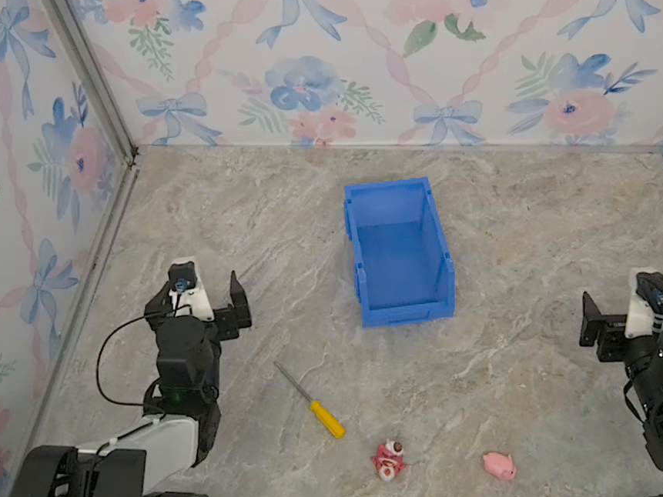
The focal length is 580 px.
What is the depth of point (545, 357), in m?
0.938
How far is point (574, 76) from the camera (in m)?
1.121
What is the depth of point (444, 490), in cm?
81.2
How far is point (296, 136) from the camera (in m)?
1.234
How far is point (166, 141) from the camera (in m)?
1.242
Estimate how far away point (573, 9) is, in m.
1.011
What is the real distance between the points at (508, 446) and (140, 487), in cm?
55.8
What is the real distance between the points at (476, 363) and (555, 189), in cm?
42.3
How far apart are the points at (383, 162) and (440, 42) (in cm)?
27.4
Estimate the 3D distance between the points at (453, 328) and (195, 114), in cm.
67.9
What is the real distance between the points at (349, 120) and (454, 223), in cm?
31.5
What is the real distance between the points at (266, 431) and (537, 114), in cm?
80.4
